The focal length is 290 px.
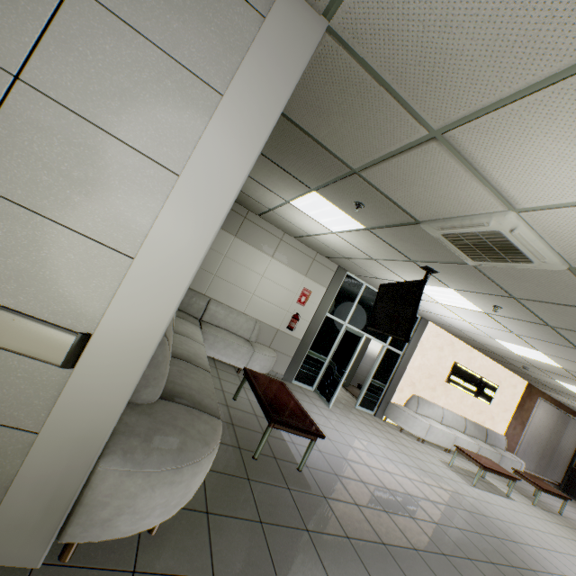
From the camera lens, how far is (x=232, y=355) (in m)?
5.95

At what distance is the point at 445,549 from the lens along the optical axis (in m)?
3.49

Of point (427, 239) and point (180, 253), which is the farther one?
point (427, 239)

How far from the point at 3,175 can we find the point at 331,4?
5.97 ft

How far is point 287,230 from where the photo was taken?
6684 mm

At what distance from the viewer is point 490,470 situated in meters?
6.83

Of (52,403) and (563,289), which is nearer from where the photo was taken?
(52,403)

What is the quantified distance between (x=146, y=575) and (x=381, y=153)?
3.36m

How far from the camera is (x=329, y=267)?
24.6ft

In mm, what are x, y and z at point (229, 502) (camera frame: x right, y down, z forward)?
(-508, 1878, 2520)

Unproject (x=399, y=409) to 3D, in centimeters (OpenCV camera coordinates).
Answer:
(321, 349, 831)

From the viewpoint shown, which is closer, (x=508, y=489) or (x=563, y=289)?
(x=563, y=289)

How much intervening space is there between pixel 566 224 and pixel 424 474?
5.50 m

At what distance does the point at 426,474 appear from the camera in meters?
5.78

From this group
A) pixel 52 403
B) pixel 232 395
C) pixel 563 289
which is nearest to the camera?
pixel 52 403

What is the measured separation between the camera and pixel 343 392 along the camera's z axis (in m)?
9.60

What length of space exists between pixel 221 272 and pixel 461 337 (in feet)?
24.5

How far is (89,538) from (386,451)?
18.9 ft

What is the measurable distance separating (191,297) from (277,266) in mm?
2132

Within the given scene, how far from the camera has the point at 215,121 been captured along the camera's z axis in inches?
58.9

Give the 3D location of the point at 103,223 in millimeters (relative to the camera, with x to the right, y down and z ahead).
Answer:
(-904, -314, 1407)

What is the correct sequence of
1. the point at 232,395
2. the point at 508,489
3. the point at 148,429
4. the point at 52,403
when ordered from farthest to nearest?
the point at 508,489, the point at 232,395, the point at 148,429, the point at 52,403

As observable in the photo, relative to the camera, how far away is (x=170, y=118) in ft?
4.76
